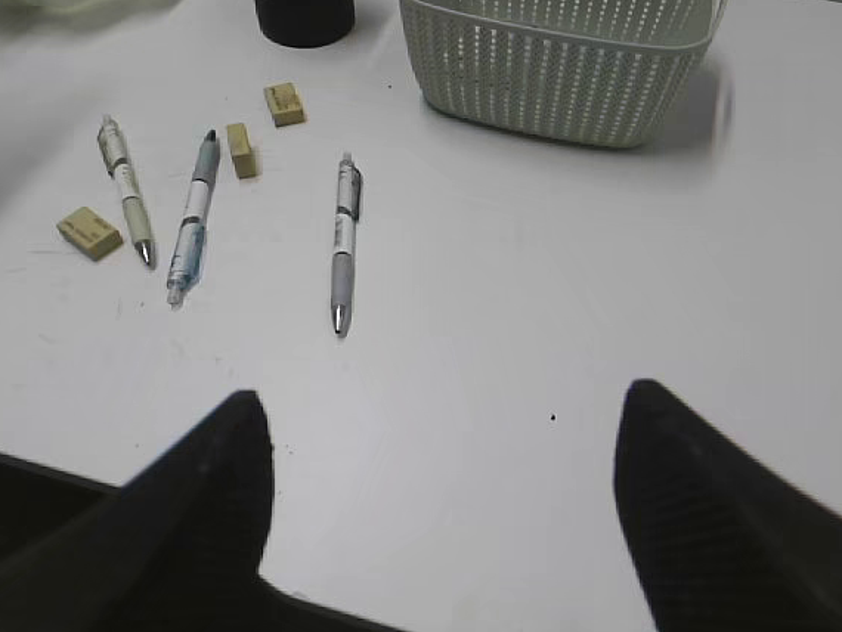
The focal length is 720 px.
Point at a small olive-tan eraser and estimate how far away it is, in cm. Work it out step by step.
Position in the image: (83, 228)
Edges: (68, 215), (112, 250)
Span in the image = sqrt((112 - 68)^2 + (250 - 215)^2) = 56 px
Actual span ≈ 3.5 cm
Distance from the camera = focal length * actual span / span in the image = 720 * 3.5 / 56 = 45.0 cm
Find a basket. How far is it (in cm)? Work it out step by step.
Position in the image: (578, 50)
Edges: (409, 53), (703, 53)
Span in the image = 703 - 409 = 294 px
Actual span ≈ 18.7 cm
Distance from the camera = focal length * actual span / span in the image = 720 * 18.7 / 294 = 45.8 cm
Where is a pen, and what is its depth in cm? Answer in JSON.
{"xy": [188, 254], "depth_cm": 43.2}
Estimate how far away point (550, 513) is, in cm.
34.0
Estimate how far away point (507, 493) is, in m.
0.35
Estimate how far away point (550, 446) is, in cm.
36.1
